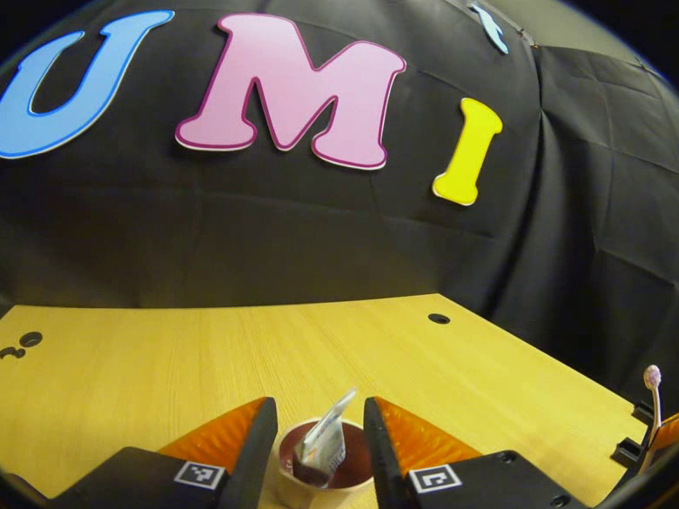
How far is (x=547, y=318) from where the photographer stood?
2.336 feet

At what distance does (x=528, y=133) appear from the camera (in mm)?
635

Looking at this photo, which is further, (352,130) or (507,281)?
(507,281)

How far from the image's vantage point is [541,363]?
40.3 centimetres

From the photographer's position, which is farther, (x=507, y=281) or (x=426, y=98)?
(x=507, y=281)

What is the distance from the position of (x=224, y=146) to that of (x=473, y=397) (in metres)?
0.543

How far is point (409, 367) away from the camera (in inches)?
14.96

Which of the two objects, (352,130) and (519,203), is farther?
(519,203)

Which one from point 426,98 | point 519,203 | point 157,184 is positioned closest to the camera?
point 157,184

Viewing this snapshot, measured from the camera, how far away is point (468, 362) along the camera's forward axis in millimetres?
406

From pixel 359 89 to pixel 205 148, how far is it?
0.282 meters

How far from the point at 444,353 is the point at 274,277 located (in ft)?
1.110

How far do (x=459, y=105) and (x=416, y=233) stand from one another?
35.7 cm

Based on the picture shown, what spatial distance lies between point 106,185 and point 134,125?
0.109m

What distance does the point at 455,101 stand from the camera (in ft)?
1.618

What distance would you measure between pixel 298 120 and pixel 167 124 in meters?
0.199

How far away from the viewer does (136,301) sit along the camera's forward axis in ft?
1.256

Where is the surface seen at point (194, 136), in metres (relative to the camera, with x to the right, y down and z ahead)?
(-0.204, -0.200, 0.330)

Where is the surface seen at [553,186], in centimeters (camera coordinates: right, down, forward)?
(69.4, -27.2, 68.5)

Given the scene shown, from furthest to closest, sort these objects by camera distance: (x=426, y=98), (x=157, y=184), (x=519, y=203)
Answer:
(x=519, y=203) > (x=426, y=98) > (x=157, y=184)

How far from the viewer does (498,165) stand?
2.014 ft

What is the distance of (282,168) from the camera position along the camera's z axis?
412 mm

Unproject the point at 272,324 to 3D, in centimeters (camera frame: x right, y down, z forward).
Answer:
(-11.5, 13.3, 44.9)
